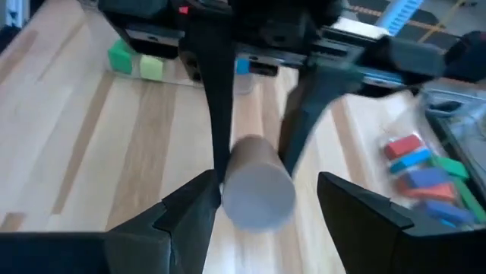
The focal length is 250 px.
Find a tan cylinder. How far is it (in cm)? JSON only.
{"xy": [259, 189], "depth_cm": 11.1}
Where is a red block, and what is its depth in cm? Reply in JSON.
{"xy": [404, 145], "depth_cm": 40.7}
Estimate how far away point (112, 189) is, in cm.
26.9
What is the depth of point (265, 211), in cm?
11.3
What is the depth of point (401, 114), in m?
0.489
